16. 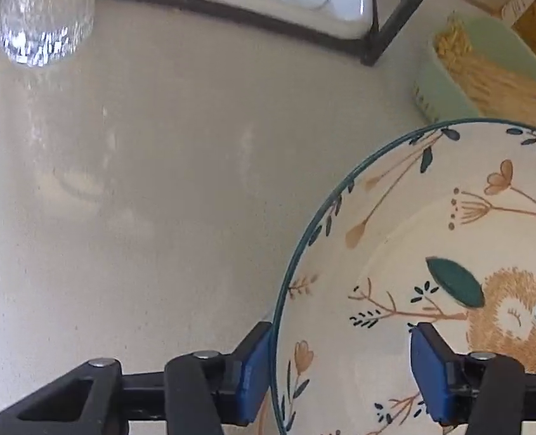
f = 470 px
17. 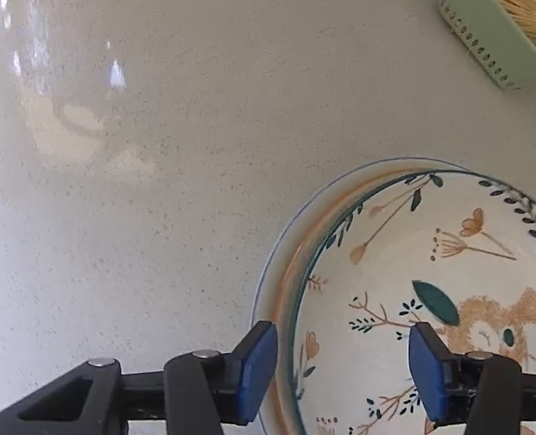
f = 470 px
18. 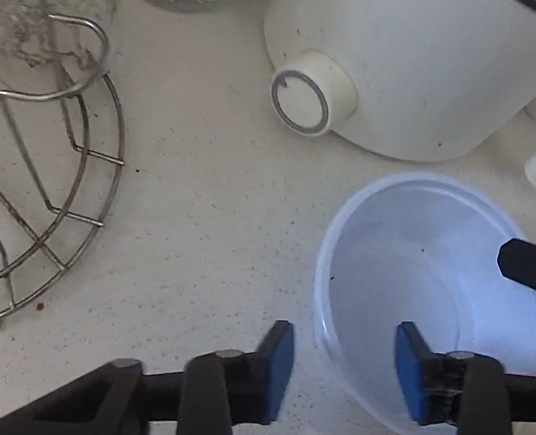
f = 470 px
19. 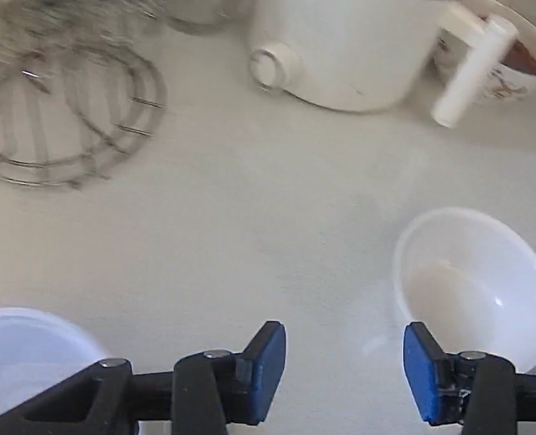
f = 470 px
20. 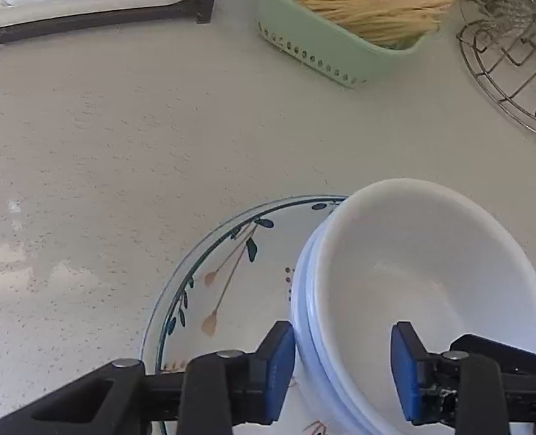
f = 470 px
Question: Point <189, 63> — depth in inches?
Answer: roughly 12.8 inches

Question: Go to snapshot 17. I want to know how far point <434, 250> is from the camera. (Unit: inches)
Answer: roughly 8.7 inches

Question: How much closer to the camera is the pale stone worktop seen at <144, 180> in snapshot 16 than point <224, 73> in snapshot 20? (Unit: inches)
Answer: 1.9 inches

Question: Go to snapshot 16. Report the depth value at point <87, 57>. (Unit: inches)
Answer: roughly 11.8 inches

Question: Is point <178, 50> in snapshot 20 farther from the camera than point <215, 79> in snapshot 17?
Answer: yes

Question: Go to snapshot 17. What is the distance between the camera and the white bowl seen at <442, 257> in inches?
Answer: roughly 8.8 inches

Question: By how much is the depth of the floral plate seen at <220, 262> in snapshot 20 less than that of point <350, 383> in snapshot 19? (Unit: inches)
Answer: 2.1 inches

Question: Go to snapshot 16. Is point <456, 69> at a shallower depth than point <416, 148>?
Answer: no

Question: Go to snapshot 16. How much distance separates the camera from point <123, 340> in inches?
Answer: roughly 9.5 inches

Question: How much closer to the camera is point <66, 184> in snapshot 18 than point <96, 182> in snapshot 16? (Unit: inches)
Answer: 2.5 inches

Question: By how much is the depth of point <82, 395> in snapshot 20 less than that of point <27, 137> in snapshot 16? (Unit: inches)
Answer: 7.1 inches

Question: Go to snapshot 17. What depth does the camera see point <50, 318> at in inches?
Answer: roughly 7.8 inches

